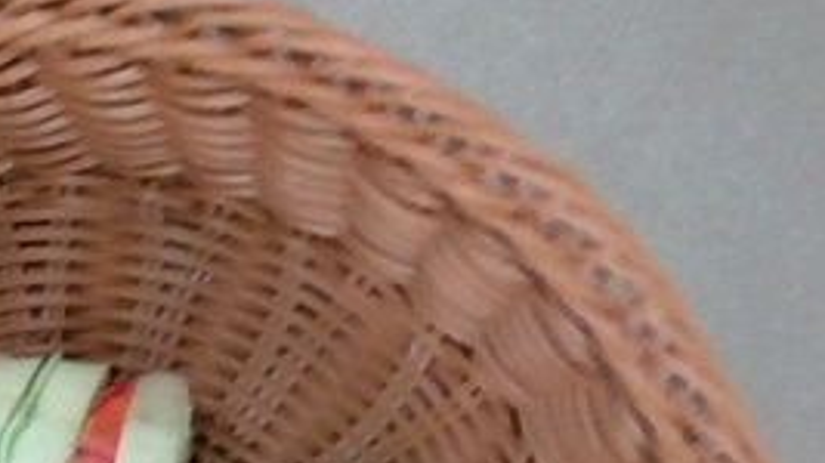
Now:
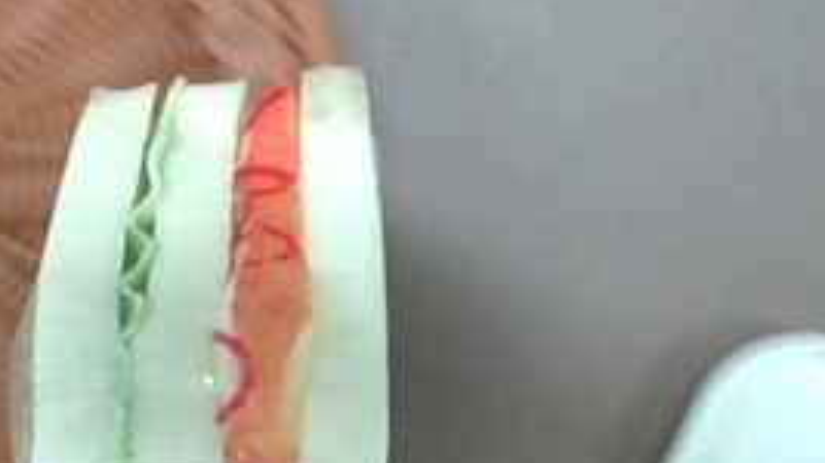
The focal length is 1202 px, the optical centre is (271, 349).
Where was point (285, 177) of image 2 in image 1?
moved
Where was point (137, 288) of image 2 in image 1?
moved
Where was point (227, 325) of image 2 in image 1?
moved
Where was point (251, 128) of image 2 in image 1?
moved
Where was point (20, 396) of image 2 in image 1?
moved
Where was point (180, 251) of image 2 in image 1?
moved
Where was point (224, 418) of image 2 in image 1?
moved
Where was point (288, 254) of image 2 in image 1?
moved
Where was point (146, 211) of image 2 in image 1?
moved
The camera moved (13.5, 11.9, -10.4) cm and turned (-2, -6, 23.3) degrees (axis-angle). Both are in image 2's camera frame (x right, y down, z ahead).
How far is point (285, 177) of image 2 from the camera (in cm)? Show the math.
In image 1: it moved, so can't triangulate
Depth by eye ~ 17.7 cm
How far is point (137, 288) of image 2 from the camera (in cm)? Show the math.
In image 1: it moved, so can't triangulate
Depth by eye ~ 16.5 cm
